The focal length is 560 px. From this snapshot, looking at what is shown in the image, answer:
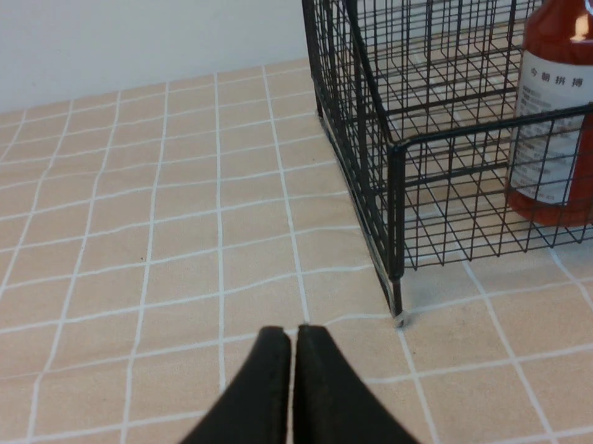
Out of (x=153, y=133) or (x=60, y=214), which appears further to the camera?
(x=153, y=133)

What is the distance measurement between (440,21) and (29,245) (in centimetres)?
43.8

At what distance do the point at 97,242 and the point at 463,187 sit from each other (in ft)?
0.814

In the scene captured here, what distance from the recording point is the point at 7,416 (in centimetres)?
27.2

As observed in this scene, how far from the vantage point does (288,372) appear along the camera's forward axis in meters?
0.095

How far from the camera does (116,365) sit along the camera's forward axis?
289mm

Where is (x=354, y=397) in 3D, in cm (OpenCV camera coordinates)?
(0.9, 2.7, 8.6)

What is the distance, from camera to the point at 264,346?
10.3cm

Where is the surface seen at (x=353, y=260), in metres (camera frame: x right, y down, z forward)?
(0.034, 0.023, 0.332)

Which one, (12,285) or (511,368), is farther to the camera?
(12,285)

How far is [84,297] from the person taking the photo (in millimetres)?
336

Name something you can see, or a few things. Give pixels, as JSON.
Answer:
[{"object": "red bottle", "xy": [575, 123]}]

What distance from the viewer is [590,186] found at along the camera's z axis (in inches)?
11.07

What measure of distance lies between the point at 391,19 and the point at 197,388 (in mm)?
420

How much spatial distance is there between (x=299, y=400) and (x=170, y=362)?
0.206 m

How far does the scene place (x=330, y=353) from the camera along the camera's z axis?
0.101 metres

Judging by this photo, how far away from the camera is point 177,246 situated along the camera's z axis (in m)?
0.362
